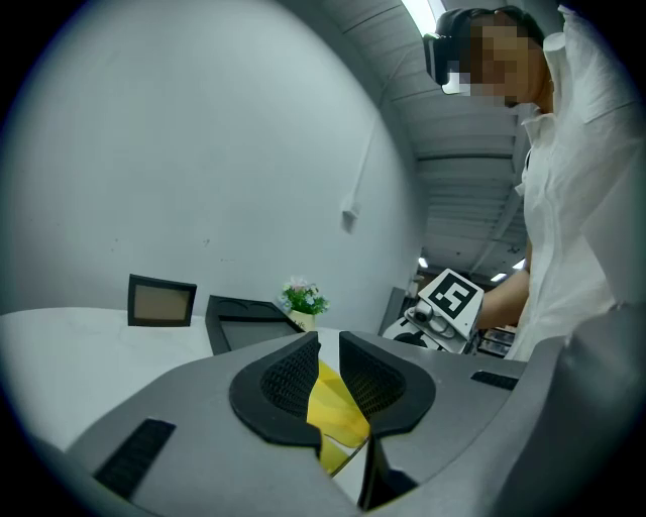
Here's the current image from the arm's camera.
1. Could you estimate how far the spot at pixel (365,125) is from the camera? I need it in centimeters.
74.5 centimeters.
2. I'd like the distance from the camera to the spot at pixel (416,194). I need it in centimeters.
158.7 centimeters.
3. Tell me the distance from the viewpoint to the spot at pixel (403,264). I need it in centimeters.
156.3 centimeters.
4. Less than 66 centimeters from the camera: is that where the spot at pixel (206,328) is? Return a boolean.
True
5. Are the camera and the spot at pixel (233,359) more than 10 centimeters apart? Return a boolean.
False
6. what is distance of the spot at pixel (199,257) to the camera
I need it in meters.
0.352 meters.
